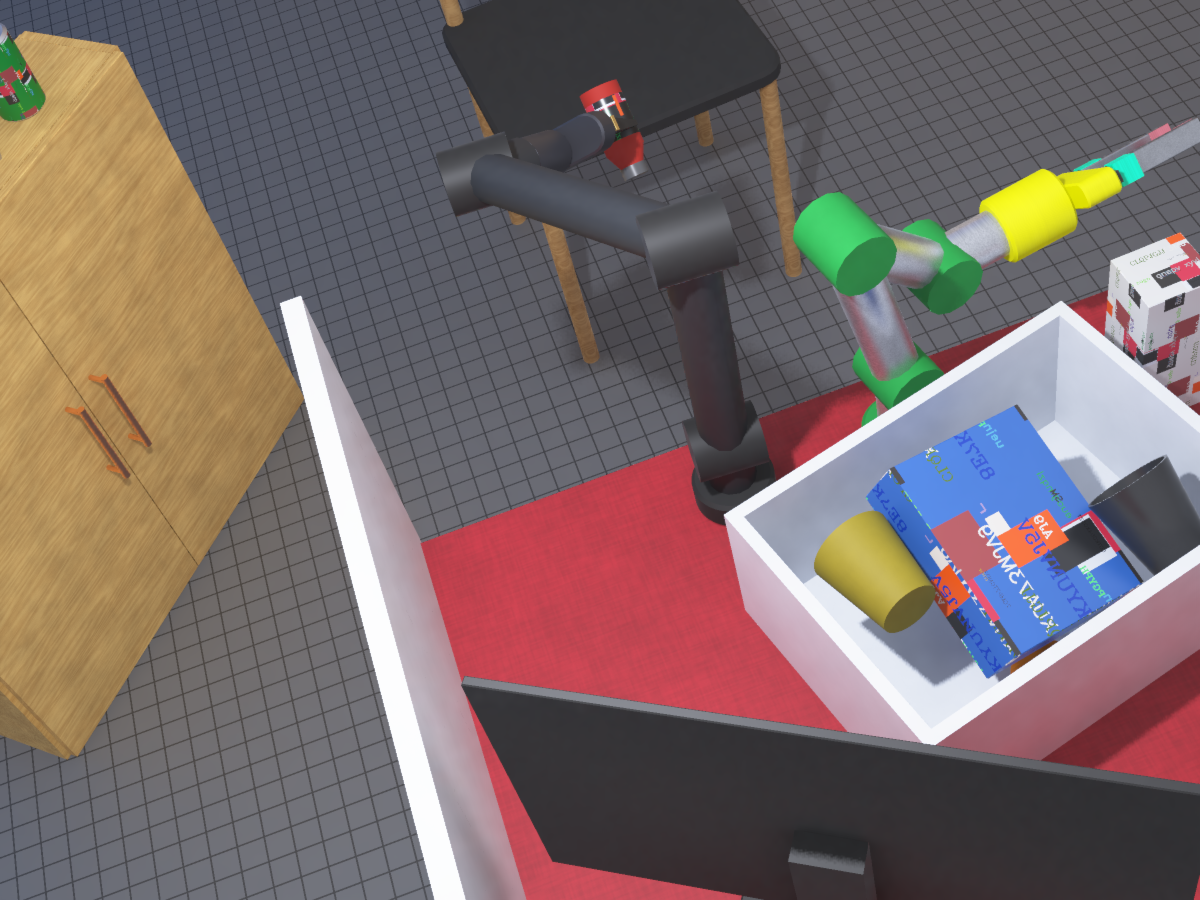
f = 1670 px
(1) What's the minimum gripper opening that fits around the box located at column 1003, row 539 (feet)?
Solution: 0.5 ft.
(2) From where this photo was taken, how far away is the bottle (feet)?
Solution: 6.1 ft.
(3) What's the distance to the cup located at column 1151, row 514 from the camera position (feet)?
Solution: 4.8 ft.
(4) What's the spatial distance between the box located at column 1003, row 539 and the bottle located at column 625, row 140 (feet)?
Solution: 2.2 ft.
